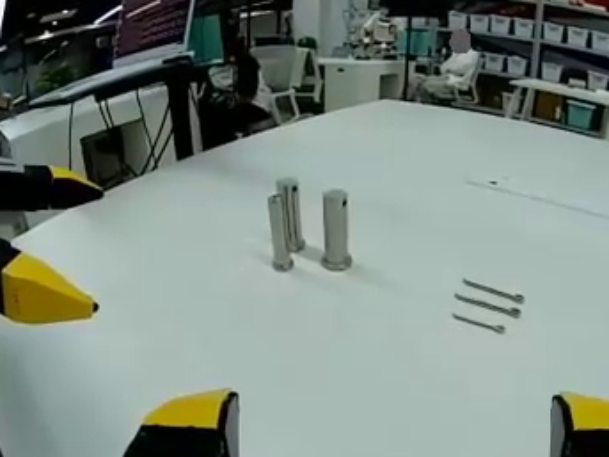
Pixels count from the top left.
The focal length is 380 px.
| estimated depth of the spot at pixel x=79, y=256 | 35.1 cm |
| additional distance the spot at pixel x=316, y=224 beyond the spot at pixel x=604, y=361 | 20.3 cm |
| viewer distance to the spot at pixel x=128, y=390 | 20.3 cm |
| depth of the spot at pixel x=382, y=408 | 18.6 cm |
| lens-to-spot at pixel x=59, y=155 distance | 153.5 cm |
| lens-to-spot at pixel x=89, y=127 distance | 163.7 cm |
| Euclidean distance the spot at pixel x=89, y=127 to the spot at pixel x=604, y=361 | 204.2 cm |
